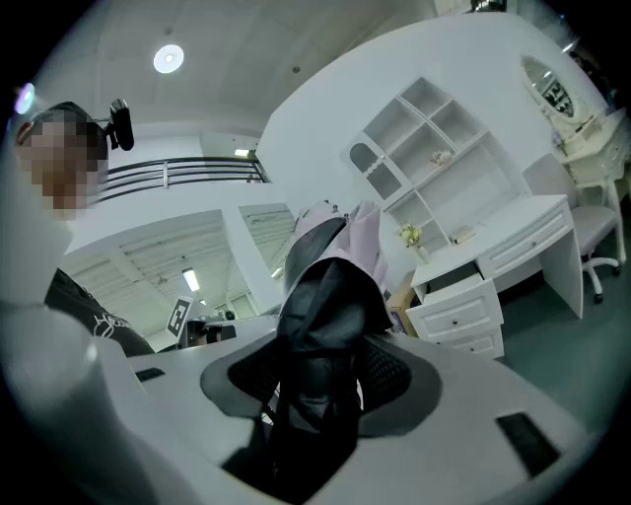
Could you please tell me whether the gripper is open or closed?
I can't tell for certain, because the dark and pinkish material in the middle makes the gripper's state unclear.

is the spot at column 324, row 305 more distant from the lens than point column 324, row 148
no

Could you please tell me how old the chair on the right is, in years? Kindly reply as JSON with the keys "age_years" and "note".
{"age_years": null, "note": "The chair's age can't be told from the photo."}

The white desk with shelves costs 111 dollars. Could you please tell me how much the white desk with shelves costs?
The white desk with shelves costs 111 dollars.

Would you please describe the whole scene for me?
This is a wide, fisheye view of a bright indoor space with white walls, a railing on an upper level and ceiling lights. A white desk with shelves and drawers stands on the right, near a chair and a dressing table with an oval mirror. A person in a dark top is on the left, and dark and pinkish material fills the middle of the view.

Is point column 315, row 141 at a shallower depth than point column 281, row 137?
yes

Which lies at the greater depth: point column 385, row 163 or point column 209, row 219?
point column 209, row 219

